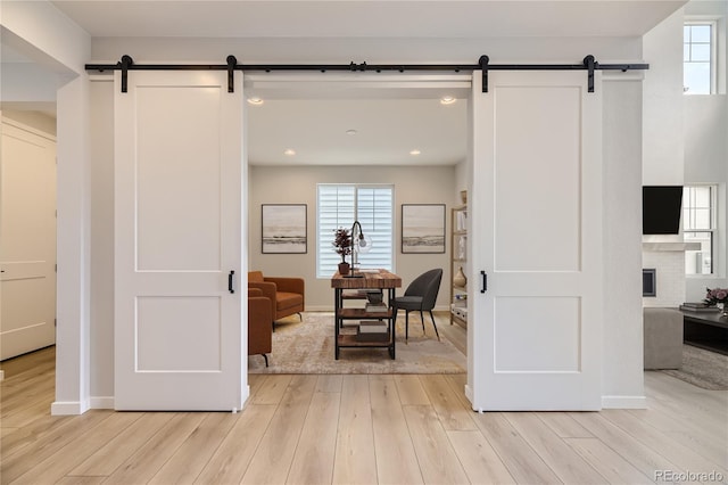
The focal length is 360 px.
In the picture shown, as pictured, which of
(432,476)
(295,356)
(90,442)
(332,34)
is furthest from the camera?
(295,356)

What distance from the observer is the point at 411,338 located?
15.1 ft

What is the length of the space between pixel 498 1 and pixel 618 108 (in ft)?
3.79

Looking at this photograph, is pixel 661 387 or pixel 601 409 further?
pixel 661 387

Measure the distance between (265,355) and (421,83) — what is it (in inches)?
108

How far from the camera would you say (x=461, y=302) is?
18.2ft

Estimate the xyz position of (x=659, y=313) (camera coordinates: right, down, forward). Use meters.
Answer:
(2.81, 0.68, 3.46)

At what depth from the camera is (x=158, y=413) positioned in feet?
8.09

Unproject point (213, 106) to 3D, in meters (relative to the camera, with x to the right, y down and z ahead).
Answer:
(-1.04, -0.93, 2.50)

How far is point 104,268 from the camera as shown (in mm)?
2543

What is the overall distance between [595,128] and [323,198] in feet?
15.9

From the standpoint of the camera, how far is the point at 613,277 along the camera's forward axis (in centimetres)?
255

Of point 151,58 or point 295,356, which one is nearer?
point 151,58

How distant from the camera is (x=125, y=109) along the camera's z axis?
2.48 m

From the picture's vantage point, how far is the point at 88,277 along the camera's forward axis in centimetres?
252

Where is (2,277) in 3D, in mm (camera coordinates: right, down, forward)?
(-3593, 345, 3623)

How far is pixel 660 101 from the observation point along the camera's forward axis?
5012mm

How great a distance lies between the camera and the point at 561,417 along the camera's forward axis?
2.42 metres

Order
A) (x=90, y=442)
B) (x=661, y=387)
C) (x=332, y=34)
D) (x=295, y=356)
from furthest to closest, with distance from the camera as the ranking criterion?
(x=295, y=356) → (x=661, y=387) → (x=332, y=34) → (x=90, y=442)

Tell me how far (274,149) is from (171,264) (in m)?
3.48

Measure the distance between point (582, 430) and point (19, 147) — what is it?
5619mm

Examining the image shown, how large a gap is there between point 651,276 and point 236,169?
554cm

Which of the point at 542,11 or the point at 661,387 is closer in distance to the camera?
the point at 542,11
